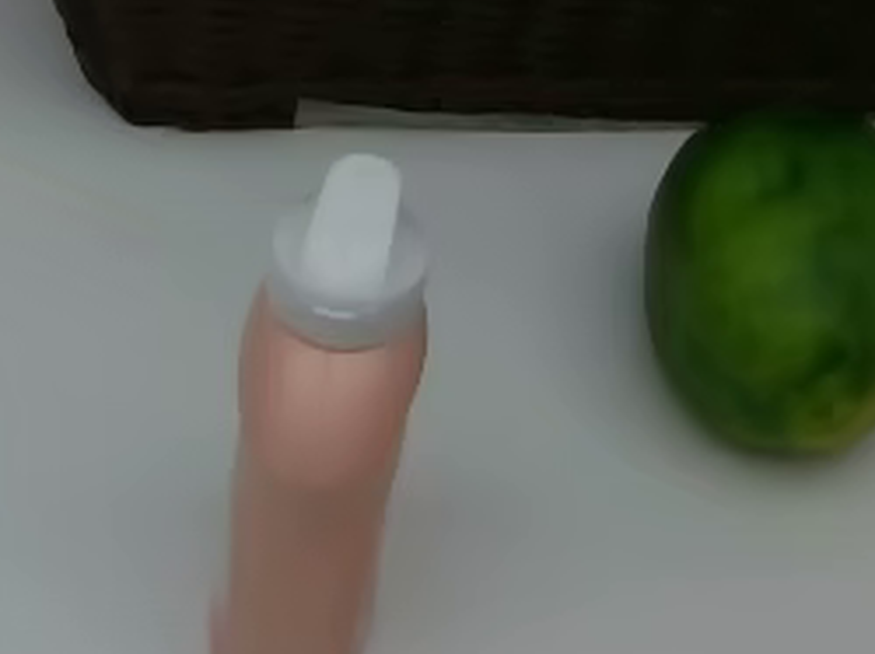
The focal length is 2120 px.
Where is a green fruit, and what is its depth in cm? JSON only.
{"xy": [792, 278], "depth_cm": 44.2}
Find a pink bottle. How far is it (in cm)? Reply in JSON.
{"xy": [309, 456], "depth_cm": 36.7}
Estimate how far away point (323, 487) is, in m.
0.373
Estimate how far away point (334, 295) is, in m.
0.348
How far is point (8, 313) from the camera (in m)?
0.494
